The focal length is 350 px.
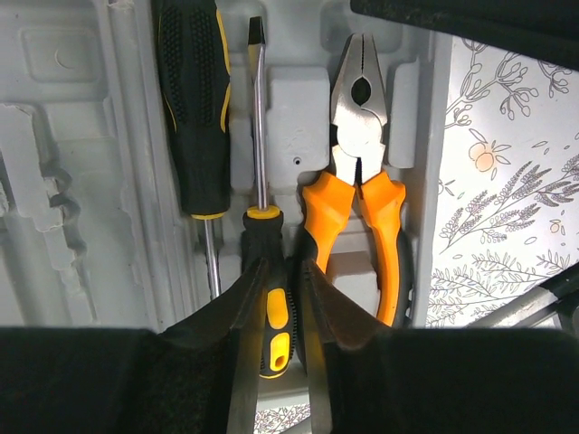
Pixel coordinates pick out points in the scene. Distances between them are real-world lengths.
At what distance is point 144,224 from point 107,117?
4.4 centimetres

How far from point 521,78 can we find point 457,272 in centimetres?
10.7

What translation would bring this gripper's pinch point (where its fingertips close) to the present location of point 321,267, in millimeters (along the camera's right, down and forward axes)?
(17, 2, 9)

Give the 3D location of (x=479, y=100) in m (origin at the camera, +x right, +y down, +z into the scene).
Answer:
(0.093, -0.060, 0.174)

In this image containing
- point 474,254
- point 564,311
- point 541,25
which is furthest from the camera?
point 564,311

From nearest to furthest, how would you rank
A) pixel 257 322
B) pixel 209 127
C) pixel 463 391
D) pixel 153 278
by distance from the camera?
pixel 463 391, pixel 257 322, pixel 209 127, pixel 153 278

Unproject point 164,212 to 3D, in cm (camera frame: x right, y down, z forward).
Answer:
(-5.2, -0.4, 14.4)

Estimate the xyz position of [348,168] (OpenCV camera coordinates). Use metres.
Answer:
(0.024, -0.023, 0.150)

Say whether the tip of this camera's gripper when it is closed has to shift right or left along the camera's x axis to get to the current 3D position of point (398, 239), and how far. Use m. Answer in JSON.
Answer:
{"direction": "right", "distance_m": 0.053}

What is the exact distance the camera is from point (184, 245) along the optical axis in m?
0.152

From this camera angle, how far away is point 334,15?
0.453 feet

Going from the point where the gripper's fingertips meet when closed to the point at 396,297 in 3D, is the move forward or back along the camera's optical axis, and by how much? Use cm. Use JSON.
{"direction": "forward", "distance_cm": 2.0}

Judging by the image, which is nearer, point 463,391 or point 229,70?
point 463,391

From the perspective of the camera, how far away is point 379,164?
15.2 cm

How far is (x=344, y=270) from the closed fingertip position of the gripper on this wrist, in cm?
3.5

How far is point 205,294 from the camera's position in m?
0.168

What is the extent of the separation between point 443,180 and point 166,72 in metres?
0.141

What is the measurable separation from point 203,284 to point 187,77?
0.092 meters

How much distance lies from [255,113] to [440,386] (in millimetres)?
123

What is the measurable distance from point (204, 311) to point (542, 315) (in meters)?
0.232

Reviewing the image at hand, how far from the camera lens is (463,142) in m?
0.179

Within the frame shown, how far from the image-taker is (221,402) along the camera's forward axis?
5.9 centimetres

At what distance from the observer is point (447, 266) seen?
0.200 meters

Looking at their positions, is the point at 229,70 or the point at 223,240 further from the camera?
the point at 223,240

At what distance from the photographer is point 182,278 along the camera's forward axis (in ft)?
0.526

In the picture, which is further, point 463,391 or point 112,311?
point 112,311

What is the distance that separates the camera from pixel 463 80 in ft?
0.555
